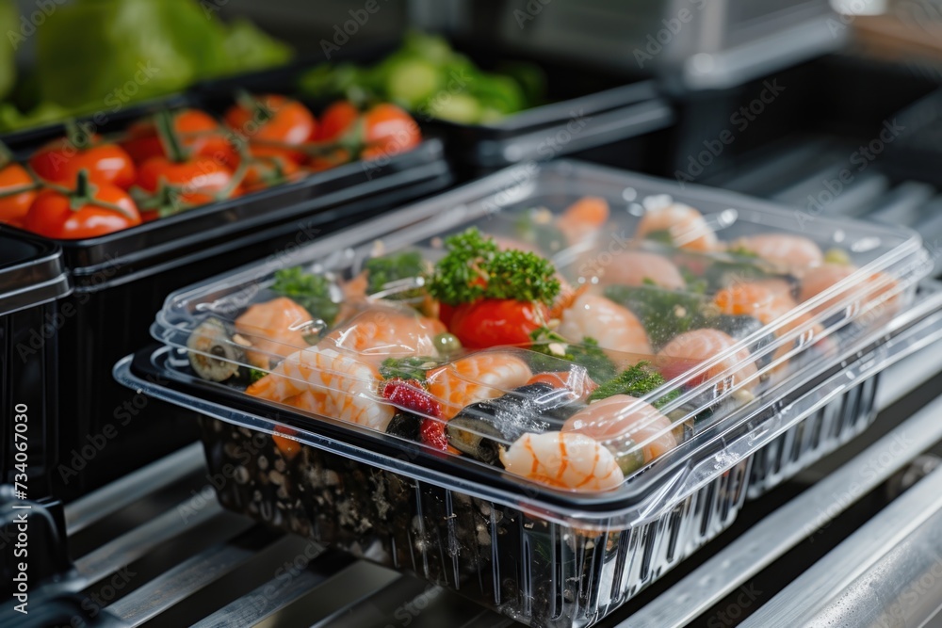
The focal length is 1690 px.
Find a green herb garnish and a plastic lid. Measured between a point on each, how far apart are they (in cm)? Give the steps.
Green herb garnish: pixel (490, 272), depth ≈ 53.2 cm
Plastic lid: pixel (600, 343), depth ≈ 51.5 cm
Offset across the image ≈ 4.0 cm
Depth offset = 53.2 − 51.5 = 1.7 cm
Total distance = √(offset across the image² + depth offset²) = √(4.0² + 1.7²) = 4.3 cm
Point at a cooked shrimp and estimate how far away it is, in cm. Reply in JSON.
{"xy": [327, 387], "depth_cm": 48.6}
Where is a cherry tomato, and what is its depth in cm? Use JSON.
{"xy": [187, 135], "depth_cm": 64.6}
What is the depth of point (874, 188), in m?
0.797
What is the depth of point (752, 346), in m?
0.510
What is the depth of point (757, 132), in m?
0.827
